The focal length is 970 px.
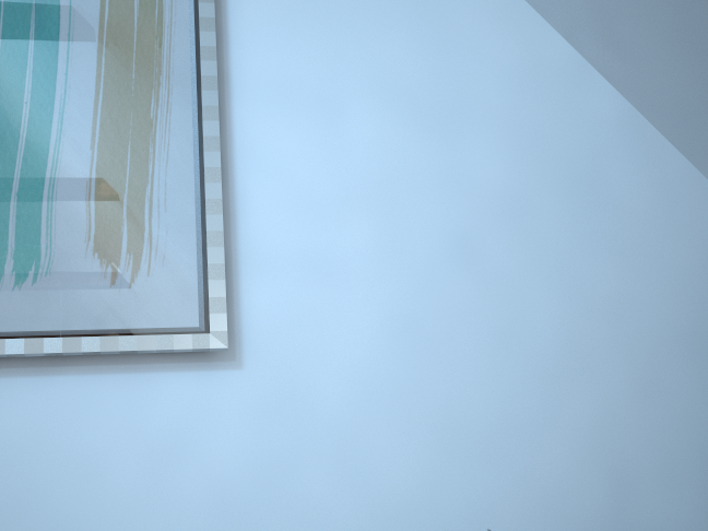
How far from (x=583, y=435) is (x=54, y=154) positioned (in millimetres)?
1273

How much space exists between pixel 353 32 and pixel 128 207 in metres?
0.68

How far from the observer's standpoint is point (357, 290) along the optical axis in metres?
2.10

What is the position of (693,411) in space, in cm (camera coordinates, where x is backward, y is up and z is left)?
(-214, -32, -75)

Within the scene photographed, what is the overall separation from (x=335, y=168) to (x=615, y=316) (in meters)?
0.71

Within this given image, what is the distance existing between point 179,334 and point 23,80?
647mm

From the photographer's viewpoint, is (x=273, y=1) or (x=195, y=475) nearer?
(x=195, y=475)

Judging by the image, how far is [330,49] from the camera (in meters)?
2.27

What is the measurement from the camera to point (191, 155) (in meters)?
2.09

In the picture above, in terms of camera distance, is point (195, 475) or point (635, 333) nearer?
point (195, 475)

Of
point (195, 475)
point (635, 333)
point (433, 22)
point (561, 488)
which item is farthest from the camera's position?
point (433, 22)

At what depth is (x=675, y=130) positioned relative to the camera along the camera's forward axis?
7.58ft

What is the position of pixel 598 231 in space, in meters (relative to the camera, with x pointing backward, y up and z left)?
(-2.24, 0.08, -0.56)

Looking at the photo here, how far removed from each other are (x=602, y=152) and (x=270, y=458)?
1.06 m

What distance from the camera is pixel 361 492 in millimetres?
1960

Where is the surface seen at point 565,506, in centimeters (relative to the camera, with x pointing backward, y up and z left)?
(-202, -51, -45)

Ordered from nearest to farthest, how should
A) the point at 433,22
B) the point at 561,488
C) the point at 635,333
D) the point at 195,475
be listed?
1. the point at 195,475
2. the point at 561,488
3. the point at 635,333
4. the point at 433,22

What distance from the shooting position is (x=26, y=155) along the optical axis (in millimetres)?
2023

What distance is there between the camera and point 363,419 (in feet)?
6.59

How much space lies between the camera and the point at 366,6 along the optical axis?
2319mm

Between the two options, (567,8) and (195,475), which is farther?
(567,8)

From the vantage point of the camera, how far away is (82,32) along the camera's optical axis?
7.00 ft

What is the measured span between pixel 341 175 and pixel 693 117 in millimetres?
817
